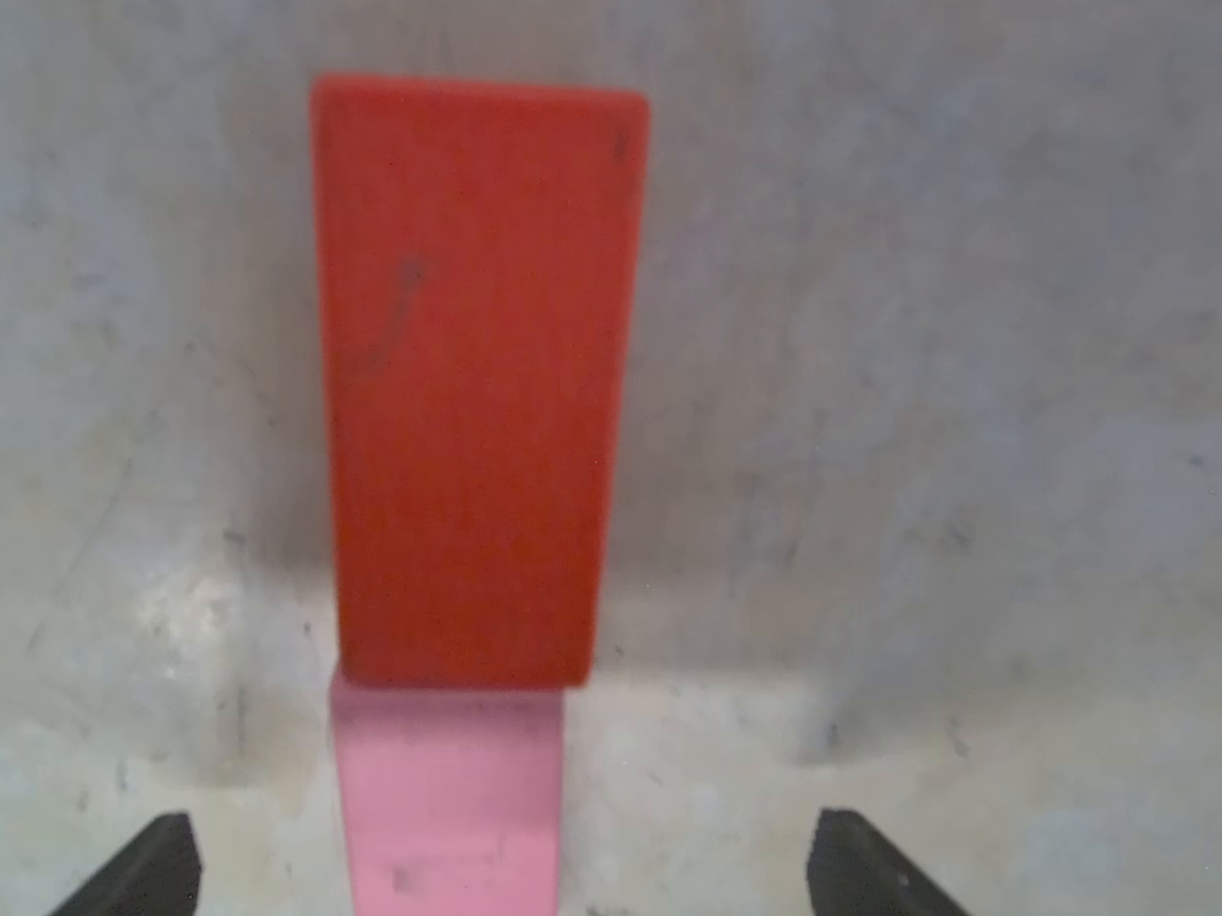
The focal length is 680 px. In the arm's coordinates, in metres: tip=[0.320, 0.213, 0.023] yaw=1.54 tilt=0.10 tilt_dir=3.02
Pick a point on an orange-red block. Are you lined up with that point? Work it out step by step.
Orange-red block: pixel (466, 559)
Spot straight below the gripper: (517, 817)
Gap right in the image ≈ -0.005 m
Gap up in the image ≈ 0.043 m
Image right, in the arm's axes = (cos(yaw), sin(yaw)) = (cos(1.54), sin(1.54)) = (0.031, 1.000)
Image up, in the arm's axes = (-sin(yaw), cos(yaw)) = (-1.000, 0.031)
Move = gap right × image right + gap up × image up = -0.005 × (0.031, 1.000) + 0.043 × (-1.000, 0.031) = (-0.043, -0.004) m
Goal = tip + move = (0.320, 0.213) + (-0.043, -0.004) = (0.277, 0.209) m
Length of the move = √((-0.043)² + (-0.004)²) = 0.043 m
Lined up (within 0.02 m)? 0.043 ≥ 0.02, so no
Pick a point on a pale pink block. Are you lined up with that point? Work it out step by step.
Pale pink block: pixel (453, 761)
Spot straight below the gripper: (517, 817)
Gap right in the image ≈ -0.007 m
Gap up in the image ≈ 0.016 m
Image right, in the arm's axes = (cos(yaw), sin(yaw)) = (cos(1.54), sin(1.54)) = (0.031, 1.000)
Image up, in the arm's axes = (-sin(yaw), cos(yaw)) = (-1.000, 0.031)
Move = gap right × image right + gap up × image up = -0.007 × (0.031, 1.000) + 0.016 × (-1.000, 0.031) = (-0.016, -0.007) m
Goal = tip + move = (0.320, 0.213) + (-0.016, -0.007) = (0.304, 0.206) m
Length of the move = √((-0.016)² + (-0.007)²) = 0.017 m
Lined up (within 0.02 m)? 0.017 < 0.02, so yes
